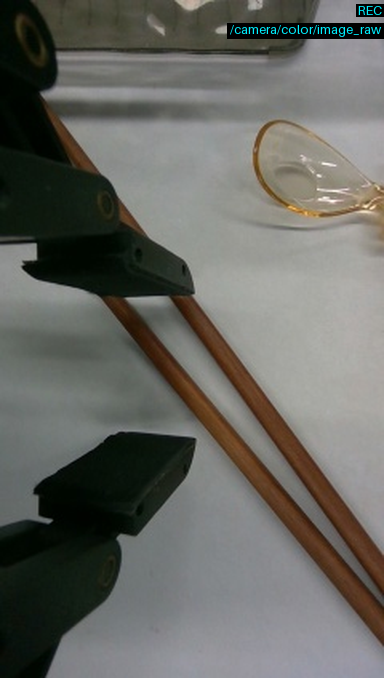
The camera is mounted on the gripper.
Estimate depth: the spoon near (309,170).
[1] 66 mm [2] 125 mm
[2] 125 mm
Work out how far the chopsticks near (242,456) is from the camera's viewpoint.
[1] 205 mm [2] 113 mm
[2] 113 mm
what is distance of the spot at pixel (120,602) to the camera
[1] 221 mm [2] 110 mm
[2] 110 mm
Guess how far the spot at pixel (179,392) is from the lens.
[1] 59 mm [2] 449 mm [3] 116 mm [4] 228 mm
[3] 116 mm
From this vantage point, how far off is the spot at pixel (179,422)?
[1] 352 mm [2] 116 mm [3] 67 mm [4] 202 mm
[2] 116 mm
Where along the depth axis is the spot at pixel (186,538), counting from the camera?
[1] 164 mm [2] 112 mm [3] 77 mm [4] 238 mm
[2] 112 mm
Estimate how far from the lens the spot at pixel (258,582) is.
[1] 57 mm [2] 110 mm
[2] 110 mm
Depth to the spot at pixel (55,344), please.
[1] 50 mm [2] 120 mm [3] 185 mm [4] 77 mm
[2] 120 mm
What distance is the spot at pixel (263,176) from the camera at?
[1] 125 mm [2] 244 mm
[1] 125 mm
